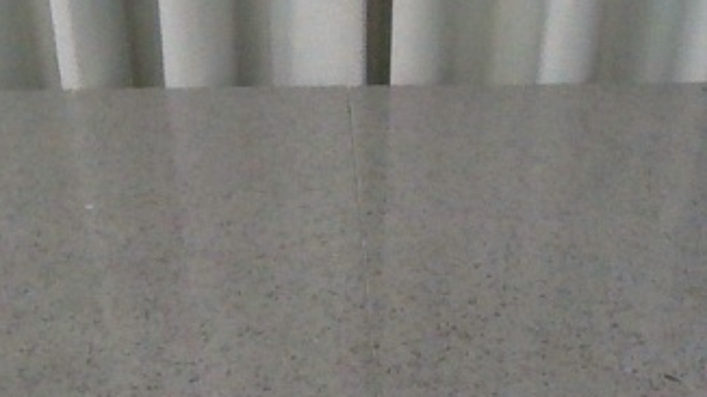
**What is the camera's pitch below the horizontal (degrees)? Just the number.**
28

